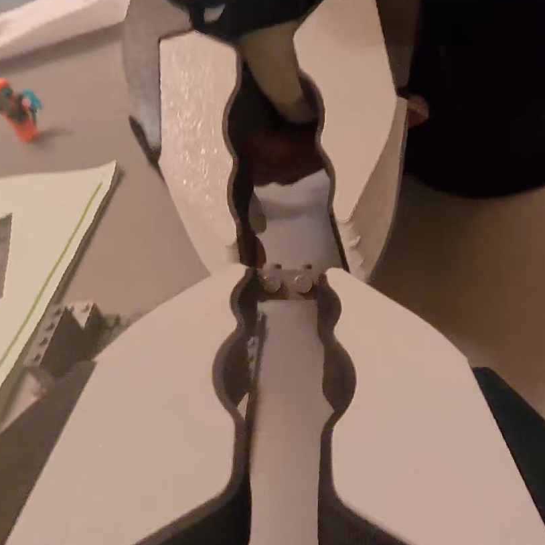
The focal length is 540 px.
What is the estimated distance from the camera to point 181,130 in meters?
0.174

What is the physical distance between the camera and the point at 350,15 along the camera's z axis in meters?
0.168

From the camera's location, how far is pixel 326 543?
0.236 feet

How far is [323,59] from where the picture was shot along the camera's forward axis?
6.55 inches

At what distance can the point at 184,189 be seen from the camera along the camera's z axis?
167mm

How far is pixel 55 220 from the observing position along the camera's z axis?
0.344 m
